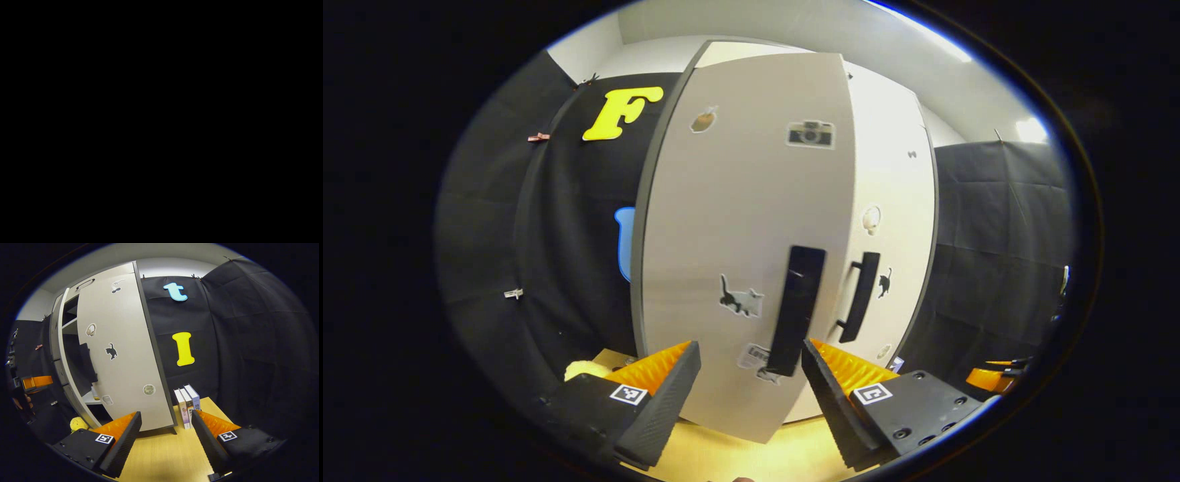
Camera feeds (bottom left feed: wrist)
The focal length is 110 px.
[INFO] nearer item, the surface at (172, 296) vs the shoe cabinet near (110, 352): The shoe cabinet near (110, 352).
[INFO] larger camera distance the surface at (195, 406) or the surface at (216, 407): The surface at (216, 407).
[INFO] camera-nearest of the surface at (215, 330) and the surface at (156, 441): The surface at (156, 441).
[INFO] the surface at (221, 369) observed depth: 89.2 centimetres.
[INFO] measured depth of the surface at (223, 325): 73.4 centimetres.
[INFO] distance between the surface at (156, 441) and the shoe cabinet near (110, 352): 54.4 centimetres.
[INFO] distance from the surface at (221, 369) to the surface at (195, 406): 63.7 centimetres.
